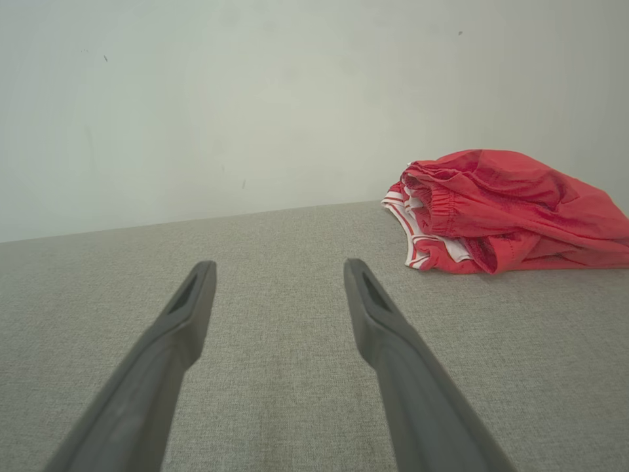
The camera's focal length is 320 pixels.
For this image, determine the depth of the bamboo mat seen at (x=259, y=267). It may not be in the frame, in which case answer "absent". absent
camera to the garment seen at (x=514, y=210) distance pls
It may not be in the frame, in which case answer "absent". 28.1 cm
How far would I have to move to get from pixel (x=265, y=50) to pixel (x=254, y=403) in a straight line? 53.3 cm
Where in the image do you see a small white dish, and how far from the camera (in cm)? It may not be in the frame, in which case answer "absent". absent
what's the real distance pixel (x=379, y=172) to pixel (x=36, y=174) 67.1 cm
